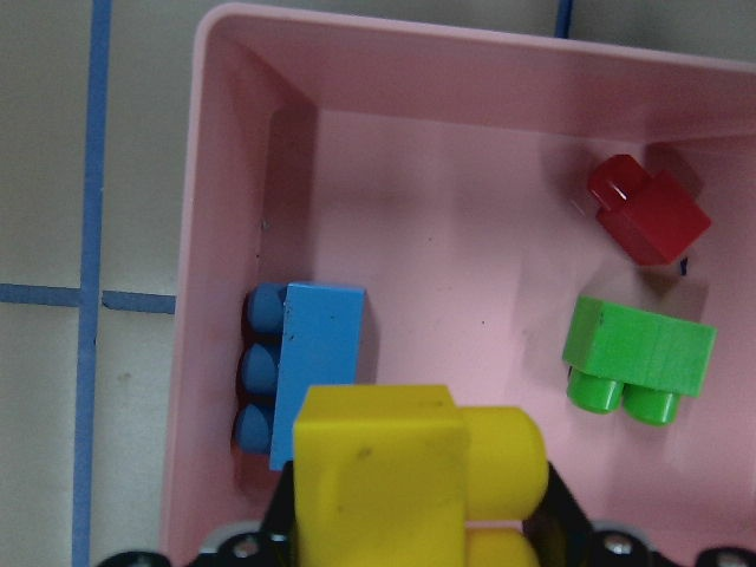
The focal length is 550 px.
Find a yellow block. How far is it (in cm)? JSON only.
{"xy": [379, 449], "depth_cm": 11.5}
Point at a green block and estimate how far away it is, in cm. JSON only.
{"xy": [644, 357], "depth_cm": 27.7}
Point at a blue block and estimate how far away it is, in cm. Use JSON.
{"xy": [324, 313], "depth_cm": 27.1}
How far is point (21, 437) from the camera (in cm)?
30.6
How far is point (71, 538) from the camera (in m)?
0.31
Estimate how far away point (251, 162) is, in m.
0.27
